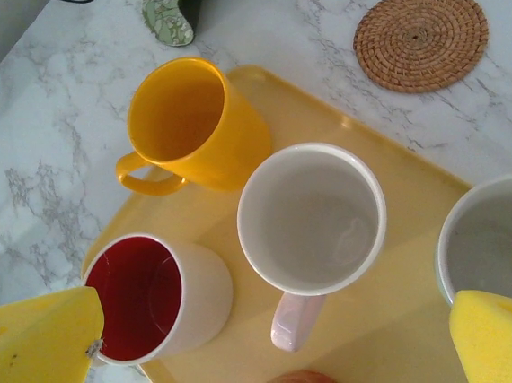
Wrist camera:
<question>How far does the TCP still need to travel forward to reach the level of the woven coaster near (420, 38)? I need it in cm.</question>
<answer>Approx. 25.5 centimeters.</answer>
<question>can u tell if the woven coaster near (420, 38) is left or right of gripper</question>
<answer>Right!</answer>
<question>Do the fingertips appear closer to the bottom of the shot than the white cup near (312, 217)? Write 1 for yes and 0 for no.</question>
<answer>1.</answer>
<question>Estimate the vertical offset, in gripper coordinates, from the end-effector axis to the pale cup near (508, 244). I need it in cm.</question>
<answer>The up/down offset of the pale cup near (508, 244) from the tool axis, in the gripper's frame, is 7.0 centimeters down.</answer>
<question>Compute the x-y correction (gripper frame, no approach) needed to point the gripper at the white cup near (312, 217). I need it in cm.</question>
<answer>The gripper should go 2.8 centimeters to the right and 7.8 centimeters down.</answer>
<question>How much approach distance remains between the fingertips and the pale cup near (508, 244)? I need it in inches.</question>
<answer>About 4.8 inches.</answer>
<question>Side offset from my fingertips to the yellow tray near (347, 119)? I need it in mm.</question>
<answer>That's 59 millimeters to the right.</answer>
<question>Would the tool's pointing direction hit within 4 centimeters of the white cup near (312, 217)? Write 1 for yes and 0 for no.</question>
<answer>0</answer>
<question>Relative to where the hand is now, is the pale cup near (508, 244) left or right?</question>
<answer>Pretty sure it's right.</answer>
